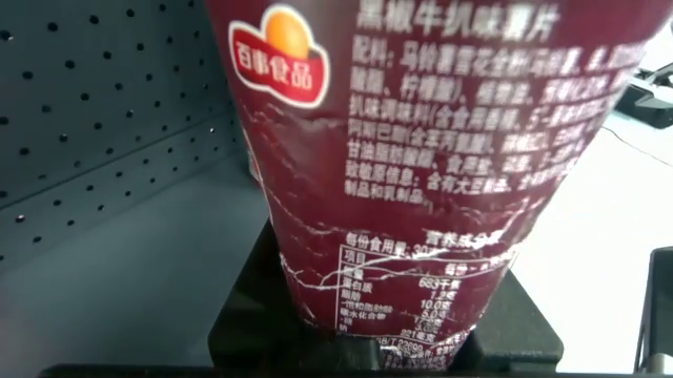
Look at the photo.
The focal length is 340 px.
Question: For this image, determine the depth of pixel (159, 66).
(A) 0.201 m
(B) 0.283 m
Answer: B

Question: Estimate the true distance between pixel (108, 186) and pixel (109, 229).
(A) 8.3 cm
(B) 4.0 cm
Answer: B

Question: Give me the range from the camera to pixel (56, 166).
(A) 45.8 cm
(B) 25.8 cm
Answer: B

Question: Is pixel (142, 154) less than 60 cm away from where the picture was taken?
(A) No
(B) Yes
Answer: B

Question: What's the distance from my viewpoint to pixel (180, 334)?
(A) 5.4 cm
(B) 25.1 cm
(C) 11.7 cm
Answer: B

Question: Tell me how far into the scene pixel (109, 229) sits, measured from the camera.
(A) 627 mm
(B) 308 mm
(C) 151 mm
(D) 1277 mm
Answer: B

